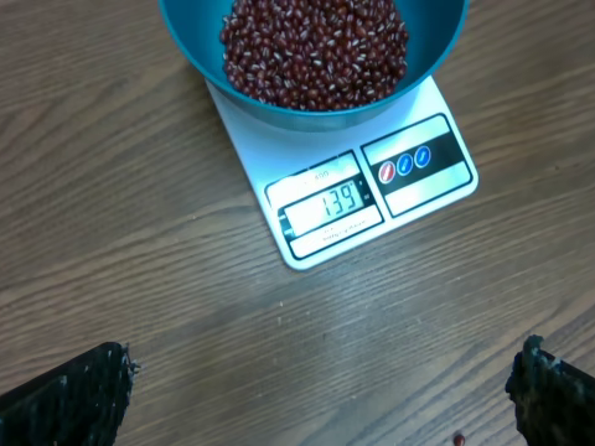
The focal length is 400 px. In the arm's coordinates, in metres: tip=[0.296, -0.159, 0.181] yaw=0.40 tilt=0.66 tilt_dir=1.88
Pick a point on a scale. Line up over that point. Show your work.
Scale: pixel (427, 197)
Where the gripper would land: (307, 327)
Gap right in the image ≈ 0.083 m
Gap up in the image ≈ 0.092 m
Image right, in the arm's axes = (cos(yaw), sin(yaw)) = (cos(0.40), sin(0.40)) = (0.921, 0.389)
Image up, in the arm's axes = (-sin(yaw), cos(yaw)) = (-0.389, 0.921)
Move = gap right * image right + gap up * image up = 0.083 * (0.921, 0.389) + 0.092 * (-0.389, 0.921) = (0.041, 0.117) m
Target = tip + move = (0.296, -0.159) + (0.041, 0.117) = (0.337, -0.042) m
Distance to move = sqrt(0.041^2 + 0.117^2) = 0.124 m
Already lined up (within 0.02 m)? 0.124 >= 0.02, so no
